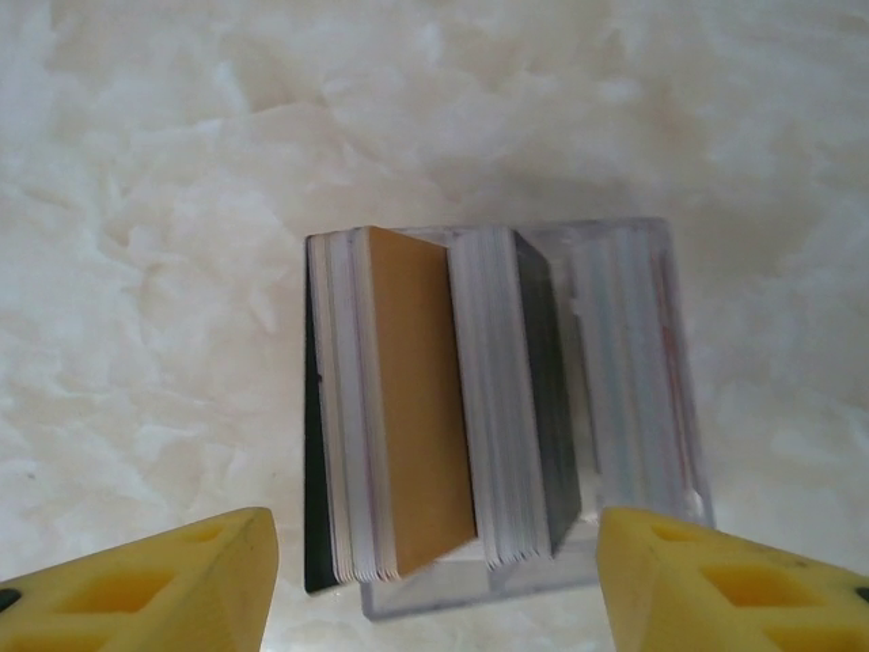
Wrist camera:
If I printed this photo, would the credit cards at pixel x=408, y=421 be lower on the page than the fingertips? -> no
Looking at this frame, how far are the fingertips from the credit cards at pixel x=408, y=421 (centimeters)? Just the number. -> 4.2
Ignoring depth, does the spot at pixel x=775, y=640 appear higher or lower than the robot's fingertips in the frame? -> lower
